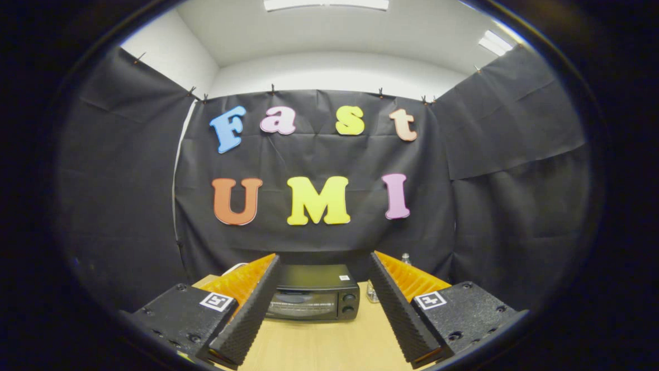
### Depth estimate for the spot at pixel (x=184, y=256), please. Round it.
0.90m

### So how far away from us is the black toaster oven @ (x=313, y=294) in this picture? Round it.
0.48m

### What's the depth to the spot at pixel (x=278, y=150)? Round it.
1.24m

